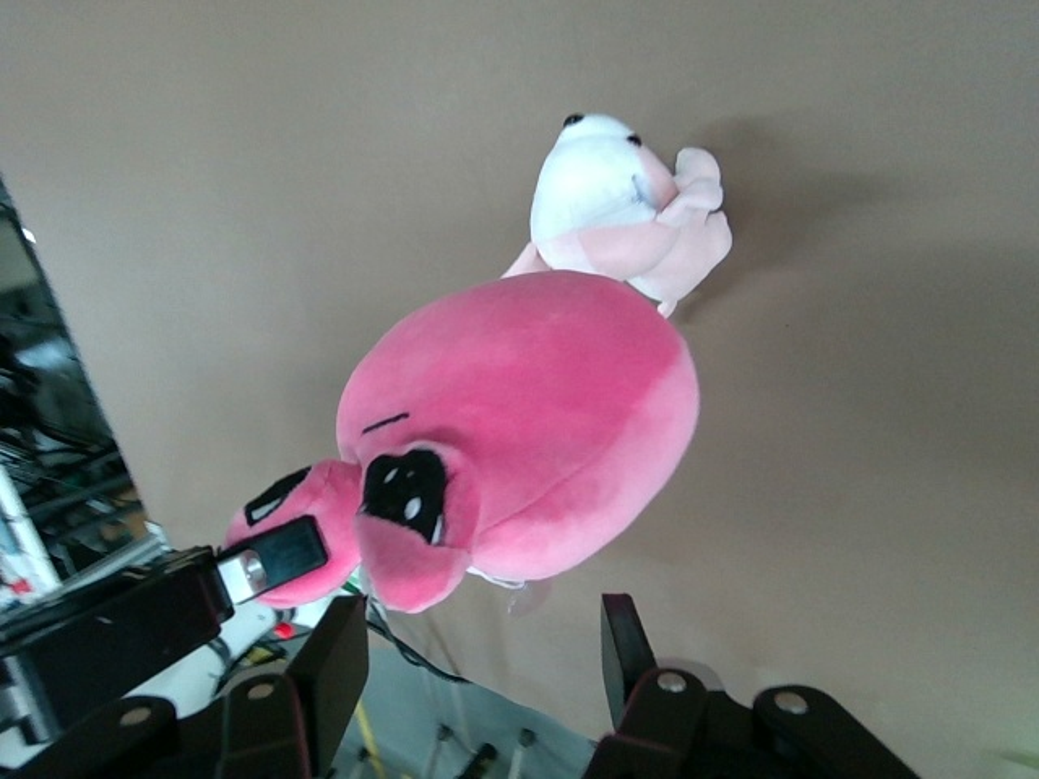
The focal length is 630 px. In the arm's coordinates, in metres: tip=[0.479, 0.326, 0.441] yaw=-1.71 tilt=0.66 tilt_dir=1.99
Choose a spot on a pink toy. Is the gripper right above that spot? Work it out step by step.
Pink toy: at (513, 422)
Going straight down, the gripper lands at: (678, 406)
Offset right in the image ≈ -0.042 m
Offset up in the image ≈ 0.010 m, ignoring height (the point only appears below the landing spot because of the viewpoint)
Image right, in the arm's axes = (cos(yaw), sin(yaw)) = (cos(-1.71), sin(-1.71)) = (-0.139, -0.990)
Image up, in the arm's axes = (-sin(yaw), cos(yaw)) = (0.990, -0.139)
Move = offset right · image right + offset up · image up = -0.042 · (-0.139, -0.990) + 0.010 · (0.990, -0.139) = (0.016, 0.040) m
New position = tip + move = (0.479, 0.326) + (0.016, 0.040) = (0.495, 0.366) m
Length of the move = √(0.016² + 0.040²) = 0.043 m
Lined up (within 0.02 m)? 0.043 ≥ 0.02, so no
